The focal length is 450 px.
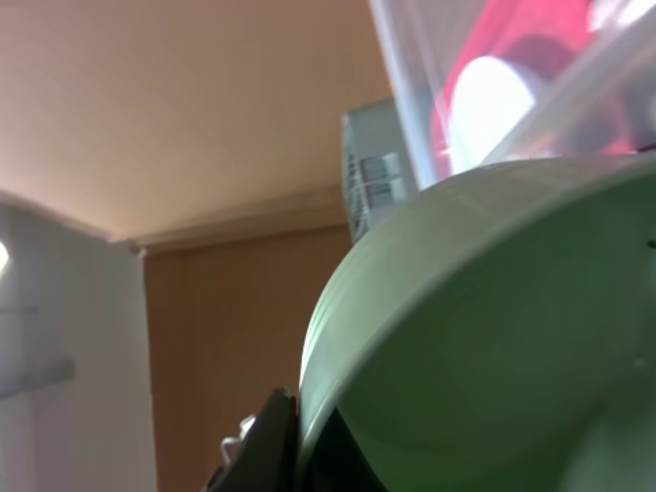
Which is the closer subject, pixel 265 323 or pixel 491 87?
pixel 491 87

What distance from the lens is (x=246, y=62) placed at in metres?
0.60

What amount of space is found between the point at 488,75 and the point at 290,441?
1.005 feet

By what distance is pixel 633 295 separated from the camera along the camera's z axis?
5.02 inches

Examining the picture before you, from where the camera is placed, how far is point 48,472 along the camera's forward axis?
2.51 m

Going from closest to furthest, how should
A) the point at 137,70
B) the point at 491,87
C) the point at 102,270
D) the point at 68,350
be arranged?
the point at 491,87 → the point at 137,70 → the point at 68,350 → the point at 102,270

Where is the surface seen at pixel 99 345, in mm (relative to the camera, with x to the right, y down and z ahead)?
(-1481, 644, 2801)

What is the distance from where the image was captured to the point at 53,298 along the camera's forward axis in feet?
8.69

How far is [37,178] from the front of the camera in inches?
30.59

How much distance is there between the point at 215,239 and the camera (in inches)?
43.87

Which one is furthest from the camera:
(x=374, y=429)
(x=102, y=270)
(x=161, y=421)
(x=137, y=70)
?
(x=102, y=270)

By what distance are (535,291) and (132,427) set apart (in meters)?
3.25

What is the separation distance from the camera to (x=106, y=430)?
9.020 feet

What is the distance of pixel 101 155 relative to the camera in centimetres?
74.2

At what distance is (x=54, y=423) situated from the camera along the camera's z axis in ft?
8.40

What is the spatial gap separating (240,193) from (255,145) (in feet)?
0.69

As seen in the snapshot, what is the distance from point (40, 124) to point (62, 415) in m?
2.60

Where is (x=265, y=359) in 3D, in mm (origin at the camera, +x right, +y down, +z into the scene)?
(-155, 276, 1088)

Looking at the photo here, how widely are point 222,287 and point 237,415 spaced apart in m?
0.31

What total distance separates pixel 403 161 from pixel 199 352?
773 millimetres

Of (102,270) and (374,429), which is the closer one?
(374,429)

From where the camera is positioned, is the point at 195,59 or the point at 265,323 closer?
the point at 195,59

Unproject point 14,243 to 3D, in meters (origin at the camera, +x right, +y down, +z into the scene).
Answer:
(-1.863, -0.016, 2.521)
